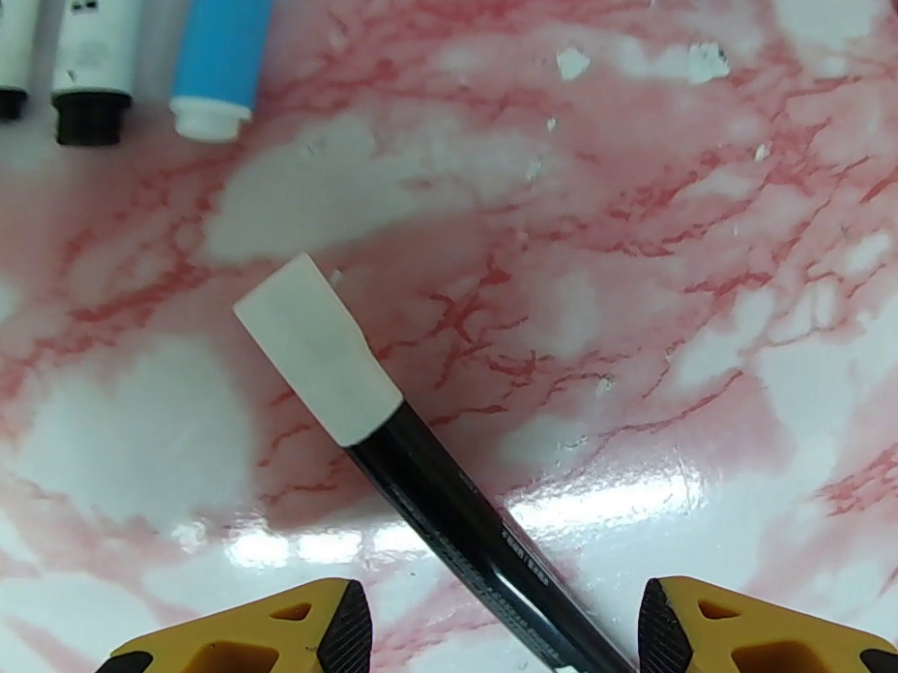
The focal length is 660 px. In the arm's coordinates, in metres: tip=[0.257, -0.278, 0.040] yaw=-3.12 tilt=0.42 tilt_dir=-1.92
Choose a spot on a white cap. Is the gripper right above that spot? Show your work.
White cap: pixel (213, 122)
Where the gripper would land: (447, 526)
Offset right in the picture ≈ -0.039 m
Offset up in the picture ≈ 0.072 m
Picture right, in the arm's axes = (cos(yaw), sin(yaw)) = (cos(-3.12), sin(-3.12)) = (-1.000, -0.022)
Picture up, in the arm's axes = (-sin(yaw), cos(yaw)) = (0.022, -1.000)
Move = offset right × picture right + offset up × picture up = -0.039 × (-1.000, -0.022) + 0.072 × (0.022, -1.000) = (0.041, -0.071) m
New position = tip + move = (0.257, -0.278) + (0.041, -0.071) = (0.298, -0.349) m
Distance to move = √(0.041² + (-0.071)²) = 0.082 m
Lined up (within 0.02 m)? 0.082 ≥ 0.02, so no
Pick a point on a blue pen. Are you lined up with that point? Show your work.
Blue pen: pixel (230, 15)
Where the gripper would land: (447, 526)
Offset right in the picture ≈ -0.038 m
Offset up in the picture ≈ 0.090 m
Picture right, in the arm's axes = (cos(yaw), sin(yaw)) = (cos(-3.12), sin(-3.12)) = (-1.000, -0.022)
Picture up, in the arm's axes = (-sin(yaw), cos(yaw)) = (0.022, -1.000)
Move = offset right × picture right + offset up × picture up = -0.038 × (-1.000, -0.022) + 0.090 × (0.022, -1.000) = (0.040, -0.089) m
New position = tip + move = (0.257, -0.278) + (0.040, -0.089) = (0.297, -0.367) m
Distance to move = √(0.040² + (-0.089)²) = 0.098 m
Lined up (within 0.02 m)? 0.098 ≥ 0.02, so no
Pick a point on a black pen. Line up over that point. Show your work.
Black pen: pixel (294, 314)
Where the gripper would land: (447, 526)
Offset right in the picture ≈ -0.025 m
Offset up in the picture ≈ 0.040 m
Picture right, in the arm's axes = (cos(yaw), sin(yaw)) = (cos(-3.12), sin(-3.12)) = (-1.000, -0.022)
Picture up, in the arm's axes = (-sin(yaw), cos(yaw)) = (0.022, -1.000)
Move = offset right × picture right + offset up × picture up = -0.025 × (-1.000, -0.022) + 0.040 × (0.022, -1.000) = (0.026, -0.039) m
New position = tip + move = (0.257, -0.278) + (0.026, -0.039) = (0.283, -0.317) m
Distance to move = √(0.026² + (-0.039)²) = 0.047 m
Lined up already (within 0.02 m)? 0.047 ≥ 0.02, so no
